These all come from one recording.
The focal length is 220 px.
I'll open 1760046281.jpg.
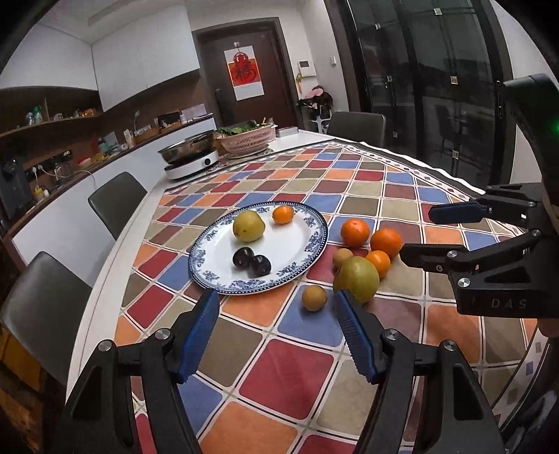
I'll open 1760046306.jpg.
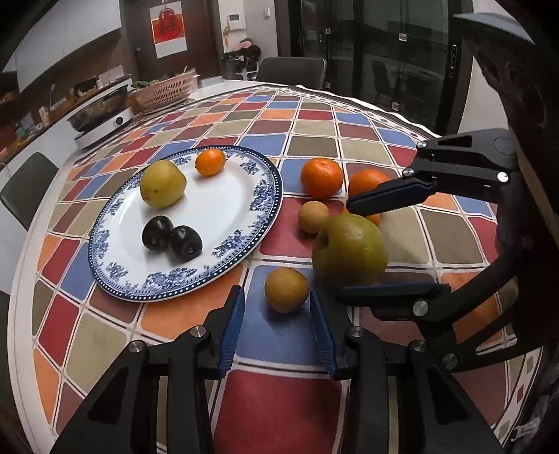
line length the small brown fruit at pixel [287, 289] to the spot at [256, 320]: 33 mm.
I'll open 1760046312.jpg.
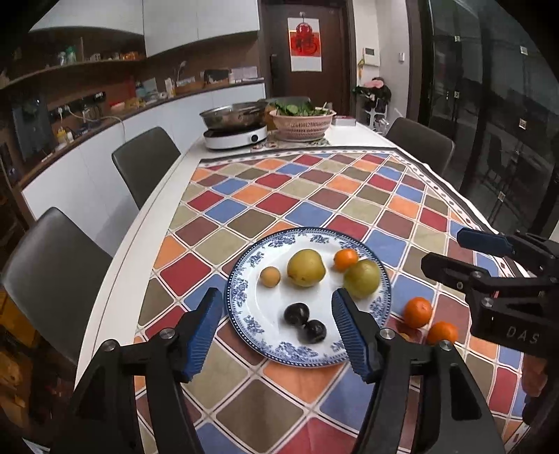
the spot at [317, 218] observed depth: 394 mm.
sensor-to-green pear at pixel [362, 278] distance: 237 mm.
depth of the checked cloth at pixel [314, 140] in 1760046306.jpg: 291 mm.
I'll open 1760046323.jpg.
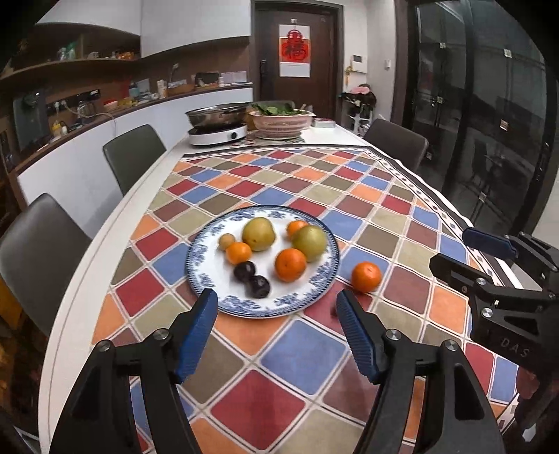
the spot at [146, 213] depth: 411 mm.
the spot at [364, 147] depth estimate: 763 mm.
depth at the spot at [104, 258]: 307 mm.
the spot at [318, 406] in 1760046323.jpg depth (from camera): 157 mm.
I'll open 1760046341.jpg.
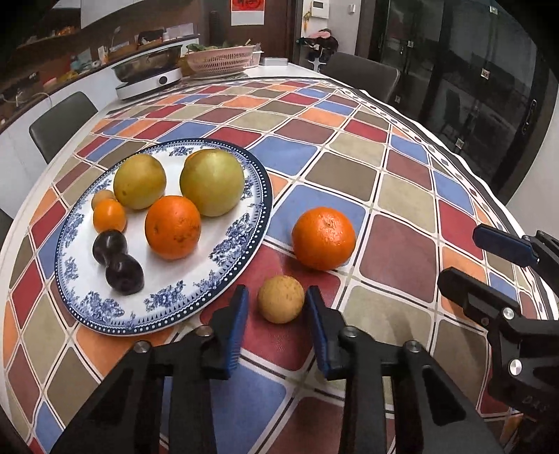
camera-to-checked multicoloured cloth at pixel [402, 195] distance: 196 mm.
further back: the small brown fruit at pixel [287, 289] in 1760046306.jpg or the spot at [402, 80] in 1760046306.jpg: The spot at [402, 80] in 1760046306.jpg.
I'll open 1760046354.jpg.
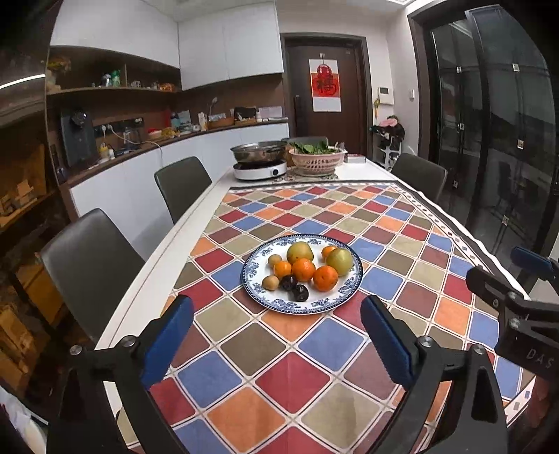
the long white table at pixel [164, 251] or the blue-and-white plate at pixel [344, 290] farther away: The long white table.
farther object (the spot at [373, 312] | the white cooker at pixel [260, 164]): The white cooker at pixel [260, 164].
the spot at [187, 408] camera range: 185 mm.
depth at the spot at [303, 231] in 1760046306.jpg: 176 mm.
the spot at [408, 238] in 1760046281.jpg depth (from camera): 270 mm.
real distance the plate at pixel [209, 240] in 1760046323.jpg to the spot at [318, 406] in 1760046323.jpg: 274 mm.
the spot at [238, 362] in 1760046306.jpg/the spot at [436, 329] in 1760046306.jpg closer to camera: The spot at [436, 329] in 1760046306.jpg.
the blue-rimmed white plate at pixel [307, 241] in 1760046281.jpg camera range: 302 mm.
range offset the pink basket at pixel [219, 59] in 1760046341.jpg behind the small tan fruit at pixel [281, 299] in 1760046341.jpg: 358 mm.
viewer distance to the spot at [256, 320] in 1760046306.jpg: 130 mm.
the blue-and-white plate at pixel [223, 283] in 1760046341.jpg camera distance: 118 mm.
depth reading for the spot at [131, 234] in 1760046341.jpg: 150 mm.
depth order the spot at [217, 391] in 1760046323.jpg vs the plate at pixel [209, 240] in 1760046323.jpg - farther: The plate at pixel [209, 240] in 1760046323.jpg.
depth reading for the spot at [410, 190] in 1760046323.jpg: 487 mm.
